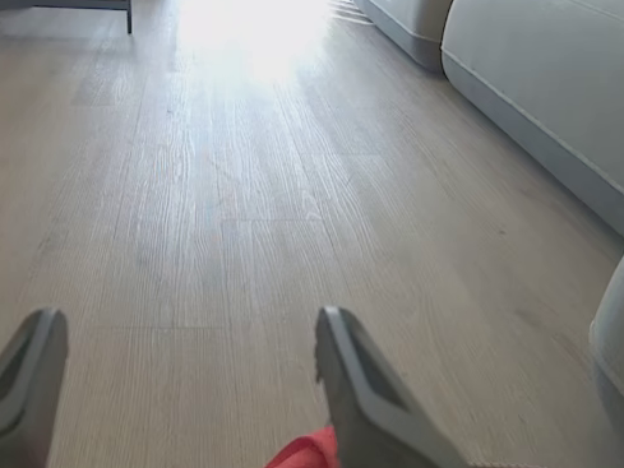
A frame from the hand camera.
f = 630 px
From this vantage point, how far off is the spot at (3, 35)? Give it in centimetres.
Approximately 215.8 centimetres.
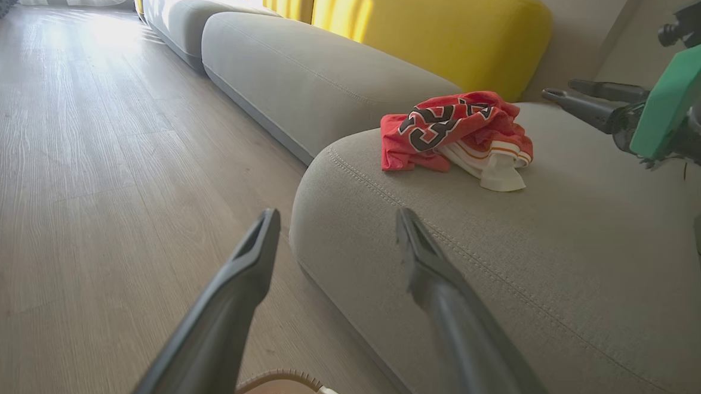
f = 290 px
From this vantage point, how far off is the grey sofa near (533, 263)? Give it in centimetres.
Approximately 32.8 centimetres.
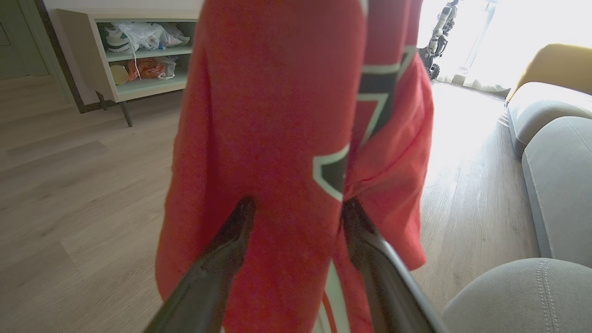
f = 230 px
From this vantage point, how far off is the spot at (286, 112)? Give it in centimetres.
Approximately 9.1 centimetres.
